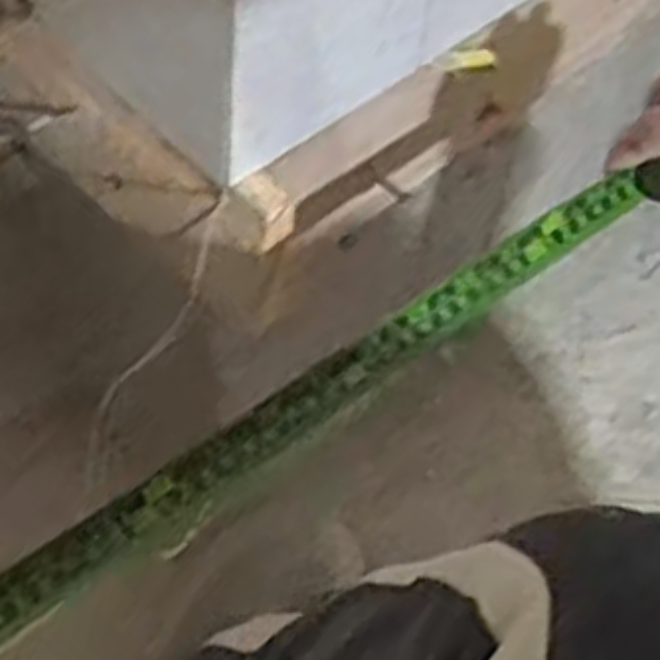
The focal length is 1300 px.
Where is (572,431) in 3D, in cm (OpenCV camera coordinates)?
(18.0, 7.5, 98.8)

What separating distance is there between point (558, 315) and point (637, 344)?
0.211 feet

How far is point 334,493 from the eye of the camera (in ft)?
2.943

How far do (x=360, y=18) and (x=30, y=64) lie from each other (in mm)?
184

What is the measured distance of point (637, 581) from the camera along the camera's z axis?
421mm

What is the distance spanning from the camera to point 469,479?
93.6cm

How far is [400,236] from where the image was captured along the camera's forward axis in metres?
0.833

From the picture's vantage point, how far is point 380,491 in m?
0.909

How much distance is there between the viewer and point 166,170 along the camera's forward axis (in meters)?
0.626

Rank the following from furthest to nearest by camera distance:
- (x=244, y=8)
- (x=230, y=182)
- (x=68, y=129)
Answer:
(x=68, y=129) > (x=230, y=182) > (x=244, y=8)

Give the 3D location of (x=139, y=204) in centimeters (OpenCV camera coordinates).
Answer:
(-9.8, -6.5, 66.4)

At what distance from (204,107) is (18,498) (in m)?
0.467

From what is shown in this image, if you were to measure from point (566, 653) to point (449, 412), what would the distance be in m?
0.550

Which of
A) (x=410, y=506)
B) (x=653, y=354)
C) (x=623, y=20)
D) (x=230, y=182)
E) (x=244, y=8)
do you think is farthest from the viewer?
(x=653, y=354)

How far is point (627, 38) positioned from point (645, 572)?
1.626ft

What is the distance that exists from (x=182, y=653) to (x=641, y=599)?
1.548ft

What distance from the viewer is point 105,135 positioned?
64.6 centimetres

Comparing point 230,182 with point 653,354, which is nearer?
point 230,182

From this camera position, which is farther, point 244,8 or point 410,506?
point 410,506

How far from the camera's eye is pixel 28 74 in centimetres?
66.7

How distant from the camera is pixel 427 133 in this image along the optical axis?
688 millimetres

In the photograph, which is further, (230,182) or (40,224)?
(40,224)

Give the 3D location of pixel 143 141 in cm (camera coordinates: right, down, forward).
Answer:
(-9.1, -9.2, 62.5)
